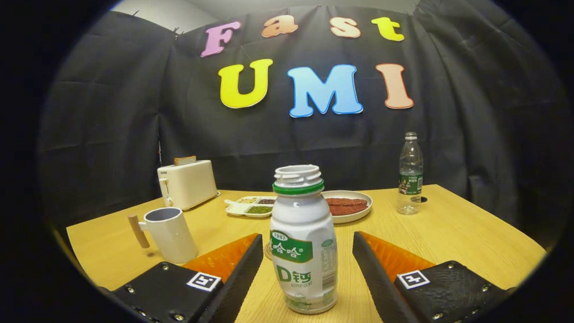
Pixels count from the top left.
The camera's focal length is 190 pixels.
depth reading for the spot at pixel column 301, row 98	88.9 centimeters.
the spot at pixel column 185, row 61 farther than the spot at pixel column 225, row 209 by	47.2 centimeters.
the spot at pixel column 265, row 297 range from camera	18.4 centimeters.
depth at the spot at pixel column 300, row 55	87.0 centimeters.
range to the spot at pixel column 236, row 66	96.7 centimeters.
camera depth of the spot at pixel column 230, row 110	99.0 centimeters.
